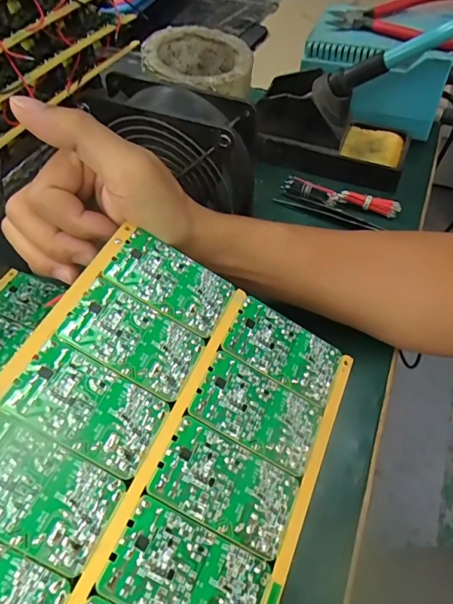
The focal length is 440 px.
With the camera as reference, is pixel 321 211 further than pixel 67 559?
Yes

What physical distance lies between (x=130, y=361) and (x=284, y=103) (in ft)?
1.00

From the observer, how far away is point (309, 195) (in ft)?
1.33

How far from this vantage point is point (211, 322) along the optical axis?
0.742 feet

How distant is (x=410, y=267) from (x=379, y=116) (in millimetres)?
246

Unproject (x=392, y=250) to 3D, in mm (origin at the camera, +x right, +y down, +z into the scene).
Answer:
(112, -35, 294)

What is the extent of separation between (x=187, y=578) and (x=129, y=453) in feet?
0.17

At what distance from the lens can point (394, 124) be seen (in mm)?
458

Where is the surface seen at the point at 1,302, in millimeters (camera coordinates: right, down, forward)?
(-160, 1, 311)

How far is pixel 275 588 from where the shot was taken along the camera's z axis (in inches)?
7.12

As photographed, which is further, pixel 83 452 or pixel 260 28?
pixel 260 28

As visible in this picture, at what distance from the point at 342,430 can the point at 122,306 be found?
162mm

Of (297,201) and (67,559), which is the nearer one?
(67,559)

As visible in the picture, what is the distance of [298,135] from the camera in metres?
0.42

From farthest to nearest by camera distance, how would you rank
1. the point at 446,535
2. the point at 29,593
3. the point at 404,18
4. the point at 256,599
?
1. the point at 446,535
2. the point at 404,18
3. the point at 256,599
4. the point at 29,593

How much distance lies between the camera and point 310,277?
280 millimetres

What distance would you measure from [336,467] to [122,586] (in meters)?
0.14

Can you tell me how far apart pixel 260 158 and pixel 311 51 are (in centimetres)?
11.3

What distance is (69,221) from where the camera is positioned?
225 mm

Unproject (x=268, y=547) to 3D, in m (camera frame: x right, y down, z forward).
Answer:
(0.018, 0.105, 0.187)

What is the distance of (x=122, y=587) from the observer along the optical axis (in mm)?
163

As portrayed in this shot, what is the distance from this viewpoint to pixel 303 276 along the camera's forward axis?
0.28 meters

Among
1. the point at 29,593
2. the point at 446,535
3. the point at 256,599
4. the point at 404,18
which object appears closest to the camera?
the point at 29,593
